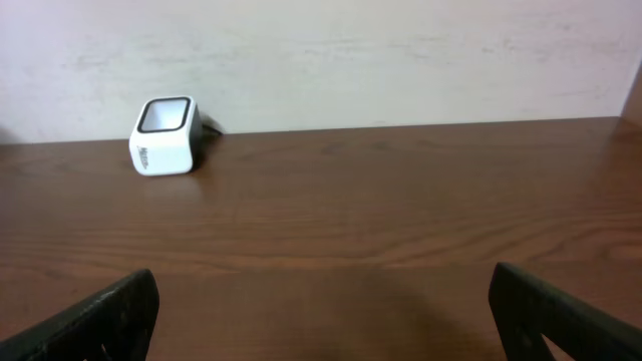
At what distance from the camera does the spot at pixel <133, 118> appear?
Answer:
61.0 centimetres
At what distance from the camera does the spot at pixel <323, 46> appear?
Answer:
54.6 centimetres
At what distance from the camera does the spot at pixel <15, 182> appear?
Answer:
50.9 centimetres
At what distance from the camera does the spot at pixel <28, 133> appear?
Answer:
62.5 centimetres
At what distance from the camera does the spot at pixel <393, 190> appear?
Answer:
43.2 centimetres
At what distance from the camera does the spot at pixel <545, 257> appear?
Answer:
31.6 centimetres
